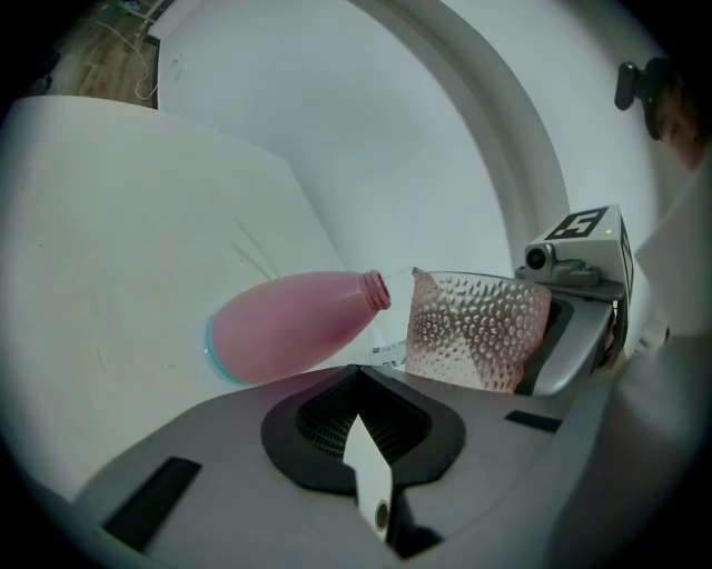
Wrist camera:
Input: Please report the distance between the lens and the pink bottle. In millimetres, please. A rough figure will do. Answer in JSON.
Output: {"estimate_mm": 95}
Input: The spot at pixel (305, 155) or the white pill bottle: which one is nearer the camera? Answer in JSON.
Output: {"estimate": null}
